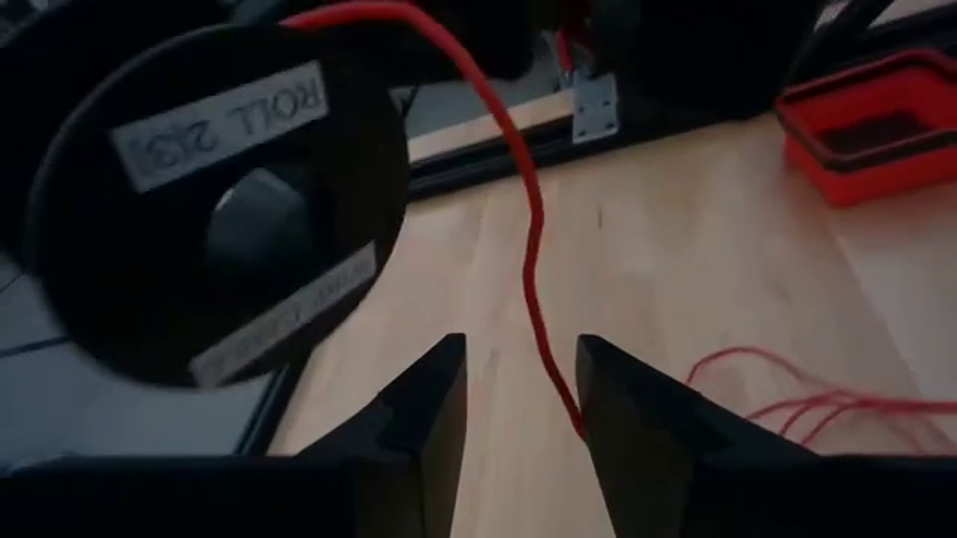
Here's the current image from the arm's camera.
Align with the small black spool @ x=181, y=260: left or right?
=> left
